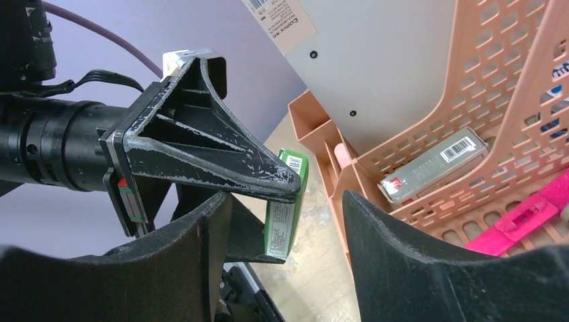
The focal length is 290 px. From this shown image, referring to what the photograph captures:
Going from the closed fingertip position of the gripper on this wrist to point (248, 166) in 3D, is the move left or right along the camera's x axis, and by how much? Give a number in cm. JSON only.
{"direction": "left", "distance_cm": 1.9}

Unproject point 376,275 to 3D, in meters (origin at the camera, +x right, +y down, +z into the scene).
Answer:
(0.027, 0.035, 0.093)

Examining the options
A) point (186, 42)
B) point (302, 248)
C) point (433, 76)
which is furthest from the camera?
point (186, 42)

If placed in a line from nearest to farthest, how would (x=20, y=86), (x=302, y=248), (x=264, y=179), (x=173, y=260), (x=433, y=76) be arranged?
1. (x=173, y=260)
2. (x=264, y=179)
3. (x=20, y=86)
4. (x=433, y=76)
5. (x=302, y=248)

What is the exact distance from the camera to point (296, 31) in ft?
0.920

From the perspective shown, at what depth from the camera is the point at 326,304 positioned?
1.264 feet

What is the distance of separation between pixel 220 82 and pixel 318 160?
9.56 inches

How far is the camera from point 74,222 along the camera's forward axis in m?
0.519

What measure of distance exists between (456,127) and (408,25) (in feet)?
0.429

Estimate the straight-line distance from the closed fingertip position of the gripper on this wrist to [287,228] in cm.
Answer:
2.6

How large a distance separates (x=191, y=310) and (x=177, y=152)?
0.220 ft

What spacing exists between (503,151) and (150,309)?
0.276 m

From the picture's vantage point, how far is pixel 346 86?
32.0cm

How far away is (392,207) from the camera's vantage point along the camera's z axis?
0.339 m

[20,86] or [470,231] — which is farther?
[470,231]

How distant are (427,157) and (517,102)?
0.437 feet

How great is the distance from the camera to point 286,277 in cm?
43.9

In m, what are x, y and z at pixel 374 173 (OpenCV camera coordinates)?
(0.108, 0.010, 0.373)

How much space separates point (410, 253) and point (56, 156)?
0.617 ft

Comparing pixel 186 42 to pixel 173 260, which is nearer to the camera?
pixel 173 260

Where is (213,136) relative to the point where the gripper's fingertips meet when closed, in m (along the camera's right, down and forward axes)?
(-0.040, -0.031, 0.007)

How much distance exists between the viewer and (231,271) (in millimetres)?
501

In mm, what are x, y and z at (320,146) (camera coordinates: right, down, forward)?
(45, -29, 435)

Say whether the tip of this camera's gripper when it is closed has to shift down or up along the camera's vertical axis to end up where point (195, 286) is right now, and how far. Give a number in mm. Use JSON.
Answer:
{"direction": "down", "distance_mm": 23}

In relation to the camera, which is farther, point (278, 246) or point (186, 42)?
point (186, 42)

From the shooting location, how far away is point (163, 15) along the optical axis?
44.8cm

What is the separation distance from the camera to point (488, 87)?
0.294 meters
